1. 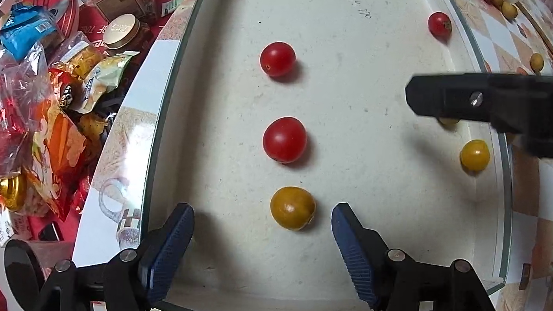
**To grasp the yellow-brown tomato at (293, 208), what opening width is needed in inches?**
0.9

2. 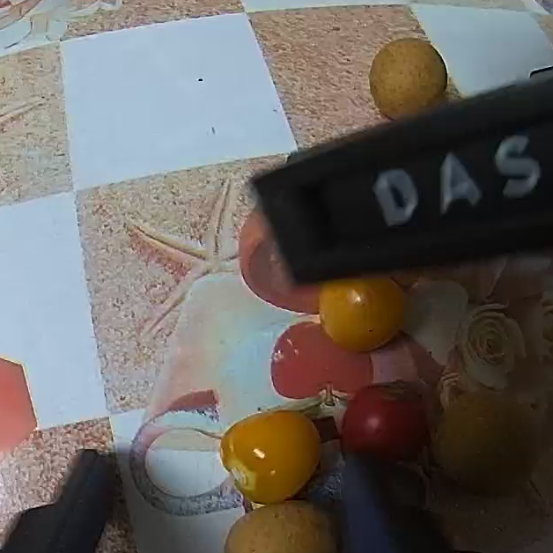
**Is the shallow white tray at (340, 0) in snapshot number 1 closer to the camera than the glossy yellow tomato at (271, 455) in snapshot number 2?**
no

